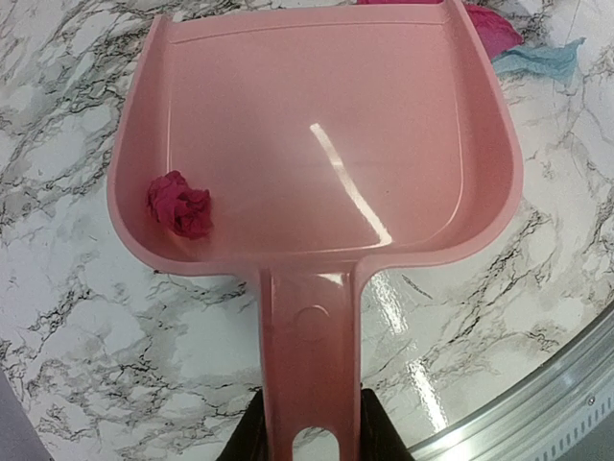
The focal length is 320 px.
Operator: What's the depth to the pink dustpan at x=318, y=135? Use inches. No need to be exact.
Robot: about 5 in
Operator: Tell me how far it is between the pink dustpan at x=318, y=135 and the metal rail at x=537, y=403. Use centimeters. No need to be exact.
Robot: about 29 cm
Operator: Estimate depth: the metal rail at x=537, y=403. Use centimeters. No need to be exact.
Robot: about 22 cm
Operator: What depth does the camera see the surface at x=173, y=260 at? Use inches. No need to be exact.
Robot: about 3 in
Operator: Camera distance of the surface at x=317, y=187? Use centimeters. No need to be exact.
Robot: about 12 cm
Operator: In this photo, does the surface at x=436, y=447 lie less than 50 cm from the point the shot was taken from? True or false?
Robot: true
